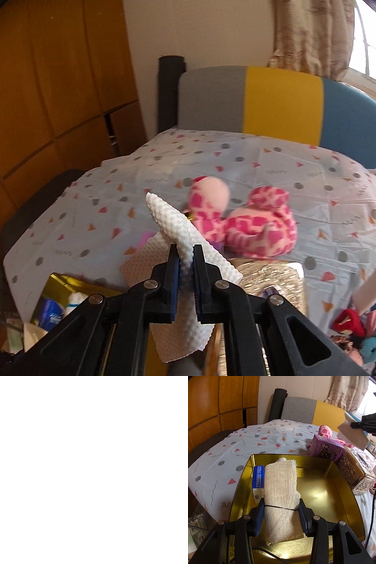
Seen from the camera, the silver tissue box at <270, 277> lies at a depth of 18 centimetres.
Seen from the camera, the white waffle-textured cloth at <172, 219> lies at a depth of 12 centimetres.
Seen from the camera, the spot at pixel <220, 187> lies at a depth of 29 centimetres.
